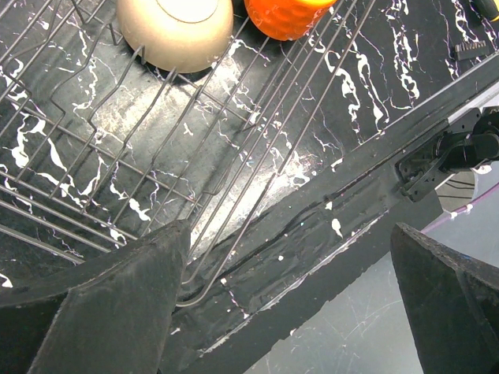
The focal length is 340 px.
Operator: Current distance from fingertips to the cream bowl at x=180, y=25?
Robot: approximately 24.5 cm
